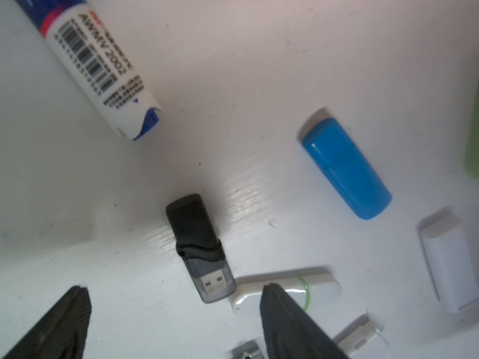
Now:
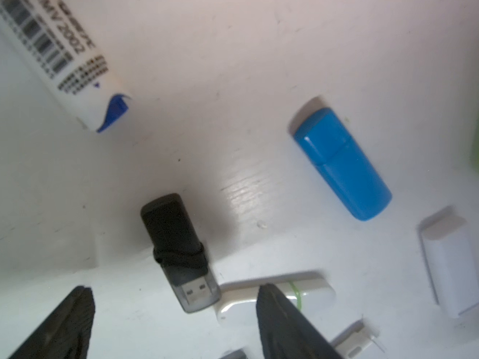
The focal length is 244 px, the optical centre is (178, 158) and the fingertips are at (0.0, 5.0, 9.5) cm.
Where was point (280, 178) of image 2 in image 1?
[289, 180]
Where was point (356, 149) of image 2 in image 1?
[358, 155]
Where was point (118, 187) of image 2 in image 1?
[146, 188]
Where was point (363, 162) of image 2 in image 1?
[365, 166]
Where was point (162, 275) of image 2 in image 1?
[183, 268]
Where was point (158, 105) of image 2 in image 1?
[182, 116]
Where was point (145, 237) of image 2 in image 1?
[169, 233]
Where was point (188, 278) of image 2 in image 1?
[207, 271]
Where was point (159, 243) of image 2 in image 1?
[181, 238]
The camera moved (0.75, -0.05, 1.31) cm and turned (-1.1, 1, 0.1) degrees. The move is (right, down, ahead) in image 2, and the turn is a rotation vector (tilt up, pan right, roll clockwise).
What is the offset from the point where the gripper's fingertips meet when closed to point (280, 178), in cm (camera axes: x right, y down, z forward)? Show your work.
Match in image 1: (289, 180)
Lens distortion: small
Without the rotation = (289, 180) rotated by (1.1, -1, -0.1) degrees = (284, 175)
Disparity in x = 284 - 280 = 4 px, too small to triangulate
Estimated depth: about 10.4 cm
Right of the camera = (x - centre x) * depth / focal length = (280 - 178) * 10.4 / 244 = 4.3 cm
Down from the camera = (y - centre y) * depth / focal length = (178 - 158) * 10.4 / 244 = 0.9 cm
Offset = (right, down, depth) - fingertips = (4.3, 0.9, 10.4) - (0.0, 5.0, 9.5) = (4.3, -4.1, 0.9) cm
If I closed now, would that point be between the fingertips? no
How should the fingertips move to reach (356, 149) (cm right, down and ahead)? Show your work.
Match in image 1: (358, 155)
Lens distortion: small
Without the rotation = (358, 155) rotated by (1.1, -1, -0.1) degrees = (352, 150)
Disparity in x = 352 - 356 = -4 px, too small to triangulate
Estimated depth: about 9.6 cm
Right of the camera = (x - centre x) * depth / focal length = (356 - 178) * 9.6 / 244 = 7.0 cm
Down from the camera = (y - centre y) * depth / focal length = (149 - 158) * 9.6 / 244 = -0.4 cm
Offset = (right, down, depth) - fingertips = (7.0, -0.4, 9.6) - (0.0, 5.0, 9.5) = (7.0, -5.4, 0.1) cm
If I closed now, would that point be between the fingertips? no
